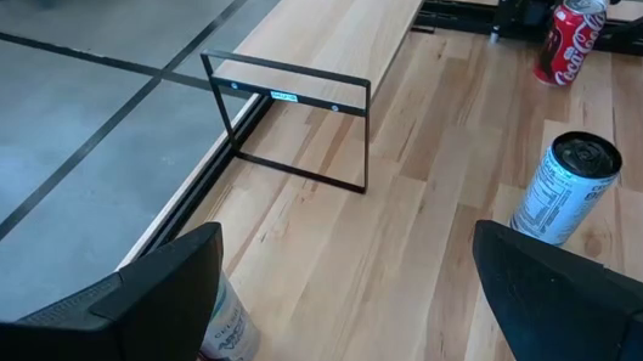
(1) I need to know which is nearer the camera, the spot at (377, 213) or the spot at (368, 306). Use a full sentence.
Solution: For the spot at (377, 213) versus the spot at (368, 306), closer to the camera is the spot at (368, 306).
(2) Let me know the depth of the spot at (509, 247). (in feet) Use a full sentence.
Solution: The spot at (509, 247) lies at roughly 0.3 ft from the camera.
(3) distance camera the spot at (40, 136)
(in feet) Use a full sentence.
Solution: The z-distance from the camera to the spot at (40, 136) is 6.2 ft.
